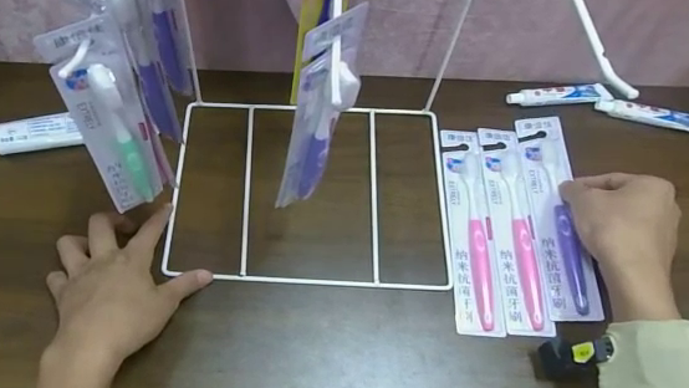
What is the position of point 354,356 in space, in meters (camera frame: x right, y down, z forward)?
(0.006, 0.148, 0.506)

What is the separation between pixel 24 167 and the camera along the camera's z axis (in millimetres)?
562

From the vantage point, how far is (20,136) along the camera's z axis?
21.60 inches

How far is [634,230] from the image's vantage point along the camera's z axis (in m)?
0.485

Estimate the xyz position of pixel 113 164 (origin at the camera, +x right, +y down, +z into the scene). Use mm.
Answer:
(-159, -23, 394)

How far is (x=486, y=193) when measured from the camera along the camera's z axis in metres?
0.598

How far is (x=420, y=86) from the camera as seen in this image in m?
0.662

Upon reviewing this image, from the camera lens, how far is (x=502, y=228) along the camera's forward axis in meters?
0.581

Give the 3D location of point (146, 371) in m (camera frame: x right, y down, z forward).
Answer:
(-0.164, 0.163, 0.482)

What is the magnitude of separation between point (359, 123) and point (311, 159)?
0.222m

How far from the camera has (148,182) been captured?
1.423 feet

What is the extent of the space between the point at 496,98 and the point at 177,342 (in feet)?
1.404

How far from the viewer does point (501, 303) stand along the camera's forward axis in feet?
1.785

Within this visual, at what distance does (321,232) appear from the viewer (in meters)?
0.557

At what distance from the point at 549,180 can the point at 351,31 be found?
1.187ft
